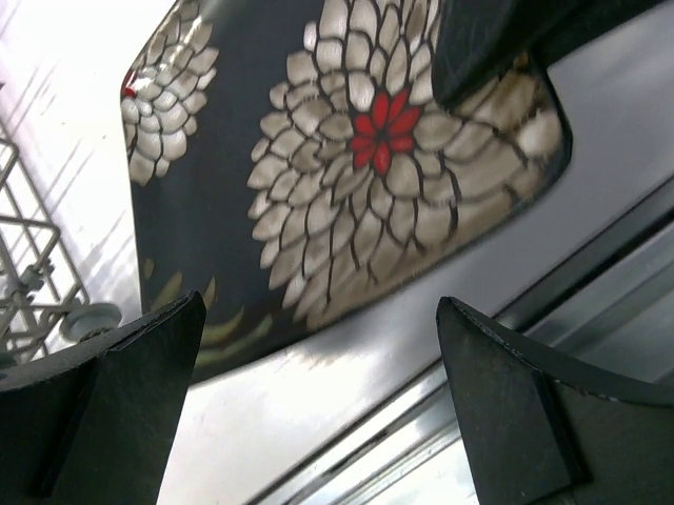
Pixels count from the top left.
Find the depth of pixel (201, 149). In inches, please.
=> 8.1 in.
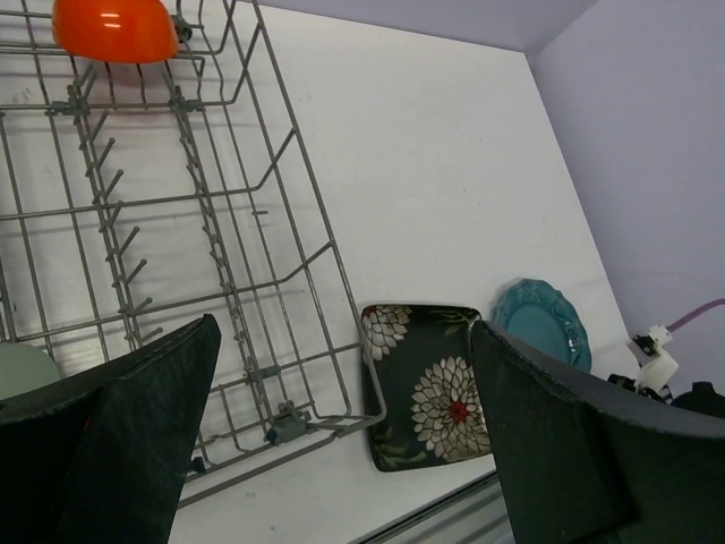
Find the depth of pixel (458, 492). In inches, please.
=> 21.8 in.
